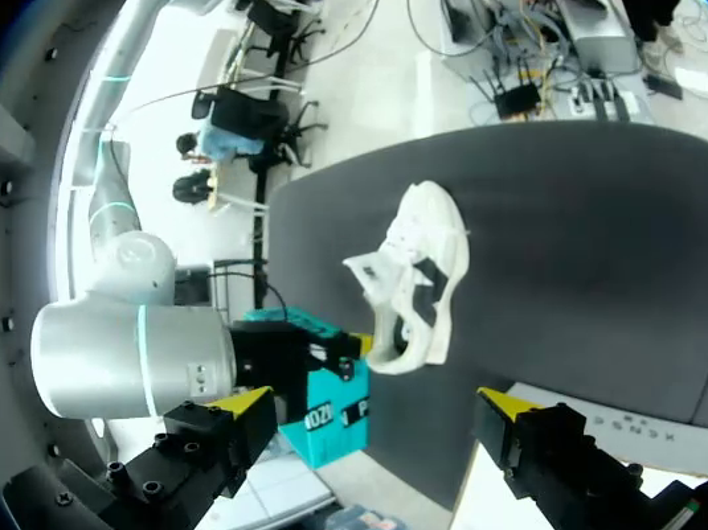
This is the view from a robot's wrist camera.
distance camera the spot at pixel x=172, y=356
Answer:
6.7 in
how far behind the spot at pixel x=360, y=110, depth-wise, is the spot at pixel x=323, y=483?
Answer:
26.4 in
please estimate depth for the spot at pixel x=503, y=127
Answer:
12.6 in
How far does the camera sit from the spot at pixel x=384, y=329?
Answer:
16.0 in
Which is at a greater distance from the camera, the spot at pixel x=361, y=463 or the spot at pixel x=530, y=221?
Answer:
the spot at pixel x=361, y=463
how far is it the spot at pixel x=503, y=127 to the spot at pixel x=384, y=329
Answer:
13.7 in
